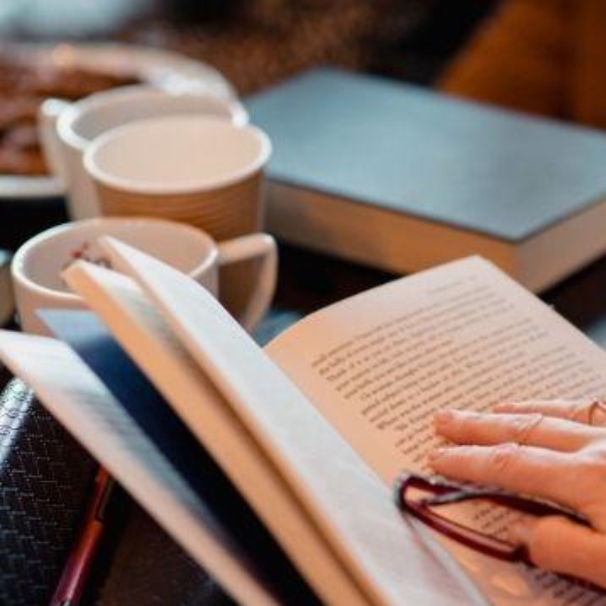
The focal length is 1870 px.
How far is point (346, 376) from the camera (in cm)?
74.3
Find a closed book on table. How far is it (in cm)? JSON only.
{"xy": [451, 180], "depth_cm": 91.2}
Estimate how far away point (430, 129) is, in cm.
98.4
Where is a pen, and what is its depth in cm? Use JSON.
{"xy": [77, 562], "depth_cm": 69.8}
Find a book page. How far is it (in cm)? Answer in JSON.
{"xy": [351, 506], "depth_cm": 63.5}
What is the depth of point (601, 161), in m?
0.938
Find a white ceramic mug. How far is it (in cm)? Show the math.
Position in the image: (148, 239)
Endpoints: (12, 266), (273, 259)
Span in the image = √((273 - 12)² + (266 - 259)²) = 261 px
Real span ≈ 11.3 cm
Distance from the camera = focal length · real span / span in the image = 1870 · 11.3 / 261 = 81.0 cm
